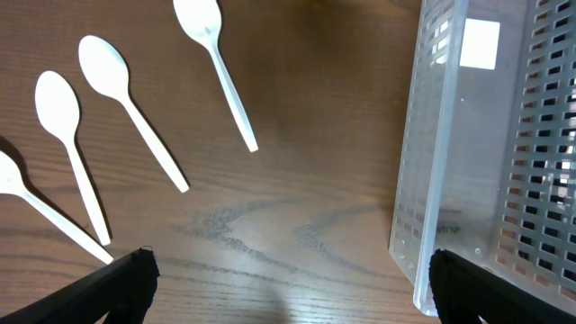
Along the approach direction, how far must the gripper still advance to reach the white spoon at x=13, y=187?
15.7 cm.
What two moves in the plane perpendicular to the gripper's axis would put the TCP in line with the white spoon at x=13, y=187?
Left by 25.4 cm, down by 6.6 cm.
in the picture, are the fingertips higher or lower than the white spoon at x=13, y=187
Lower.
